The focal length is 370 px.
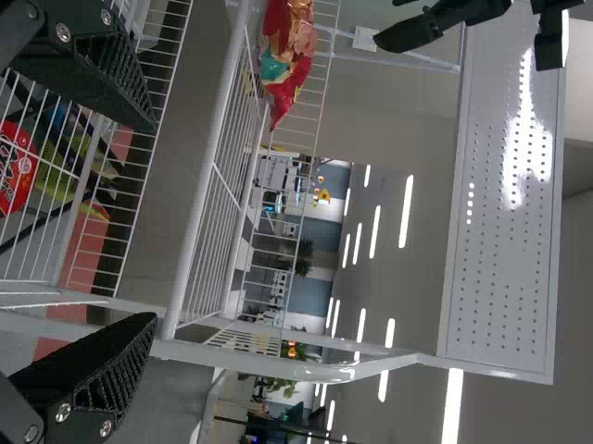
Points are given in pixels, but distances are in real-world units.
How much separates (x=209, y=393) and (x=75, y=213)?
18.897 feet

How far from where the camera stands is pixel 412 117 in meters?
1.762

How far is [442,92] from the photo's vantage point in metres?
1.750

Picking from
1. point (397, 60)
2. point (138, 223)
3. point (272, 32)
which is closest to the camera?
point (272, 32)

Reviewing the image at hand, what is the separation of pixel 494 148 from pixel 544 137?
98 millimetres

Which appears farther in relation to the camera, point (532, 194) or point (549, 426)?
point (549, 426)

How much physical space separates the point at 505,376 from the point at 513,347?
4.7cm

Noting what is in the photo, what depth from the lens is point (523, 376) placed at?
1.870 feet

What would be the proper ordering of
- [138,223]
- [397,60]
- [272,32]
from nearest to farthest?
[272,32]
[138,223]
[397,60]

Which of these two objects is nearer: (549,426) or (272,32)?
(272,32)

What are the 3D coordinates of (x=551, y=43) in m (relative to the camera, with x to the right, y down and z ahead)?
(0.289, -0.203, 0.416)

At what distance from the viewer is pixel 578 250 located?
7.105 ft

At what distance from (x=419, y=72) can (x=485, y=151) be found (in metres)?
1.310

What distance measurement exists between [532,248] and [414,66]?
1.217m

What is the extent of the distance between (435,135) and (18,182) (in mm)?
1809

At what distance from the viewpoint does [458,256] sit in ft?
1.965

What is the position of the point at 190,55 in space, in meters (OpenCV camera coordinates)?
(-0.224, -0.336, 0.736)

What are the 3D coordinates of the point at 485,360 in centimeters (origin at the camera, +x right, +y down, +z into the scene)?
(29.3, 22.3, 57.2)

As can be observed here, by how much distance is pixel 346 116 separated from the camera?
1859 mm

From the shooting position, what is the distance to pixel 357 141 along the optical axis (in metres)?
2.138

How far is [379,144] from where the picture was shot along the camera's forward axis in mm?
2131

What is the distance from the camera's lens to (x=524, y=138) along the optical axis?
25.34 inches

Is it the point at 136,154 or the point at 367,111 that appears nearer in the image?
the point at 136,154
